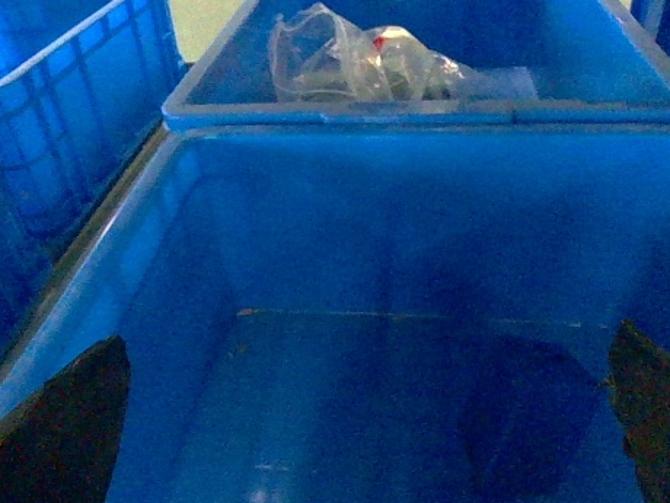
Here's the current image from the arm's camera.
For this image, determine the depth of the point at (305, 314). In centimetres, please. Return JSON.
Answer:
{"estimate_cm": 46.5}
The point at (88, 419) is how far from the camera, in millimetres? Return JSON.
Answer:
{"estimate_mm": 87}
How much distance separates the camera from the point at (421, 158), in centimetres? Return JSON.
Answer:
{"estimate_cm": 37.8}
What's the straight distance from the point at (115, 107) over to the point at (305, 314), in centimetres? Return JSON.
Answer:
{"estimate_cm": 38.0}
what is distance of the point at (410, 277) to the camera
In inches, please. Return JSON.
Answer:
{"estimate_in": 17.1}
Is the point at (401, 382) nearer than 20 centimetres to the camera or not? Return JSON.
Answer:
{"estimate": false}
